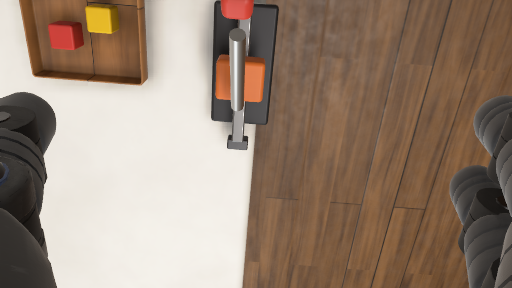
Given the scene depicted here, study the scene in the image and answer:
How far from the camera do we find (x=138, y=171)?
74.4 cm

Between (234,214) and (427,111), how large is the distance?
3.430 feet

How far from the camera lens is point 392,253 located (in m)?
1.81

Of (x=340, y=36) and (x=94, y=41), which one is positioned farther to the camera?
(x=340, y=36)

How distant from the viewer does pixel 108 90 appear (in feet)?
2.21

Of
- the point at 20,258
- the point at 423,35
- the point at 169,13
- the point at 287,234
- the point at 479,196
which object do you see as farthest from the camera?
the point at 287,234

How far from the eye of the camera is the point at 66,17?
618 millimetres

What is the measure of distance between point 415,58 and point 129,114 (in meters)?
1.11

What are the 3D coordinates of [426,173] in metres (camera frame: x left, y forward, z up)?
(-0.714, 1.624, -0.124)

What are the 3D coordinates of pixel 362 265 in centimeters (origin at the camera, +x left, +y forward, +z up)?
(-50.9, 185.1, -58.0)

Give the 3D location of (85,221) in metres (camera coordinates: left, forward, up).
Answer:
(0.352, 0.799, -0.160)

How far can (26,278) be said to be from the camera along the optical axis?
0.07 metres

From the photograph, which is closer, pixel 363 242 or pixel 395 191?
pixel 395 191

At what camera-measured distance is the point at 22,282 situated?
0.221ft

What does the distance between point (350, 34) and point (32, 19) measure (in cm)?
105.2

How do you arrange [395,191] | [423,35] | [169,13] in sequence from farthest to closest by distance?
[395,191] → [423,35] → [169,13]

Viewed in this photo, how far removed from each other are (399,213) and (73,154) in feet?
4.65

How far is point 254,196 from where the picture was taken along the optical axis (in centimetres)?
169.2

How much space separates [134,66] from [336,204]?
125.4 cm

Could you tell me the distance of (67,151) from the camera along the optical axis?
2.390 ft

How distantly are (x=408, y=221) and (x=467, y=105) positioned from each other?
0.57 meters

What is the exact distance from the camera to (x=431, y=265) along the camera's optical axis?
72.50 inches

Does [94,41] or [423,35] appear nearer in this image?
[94,41]
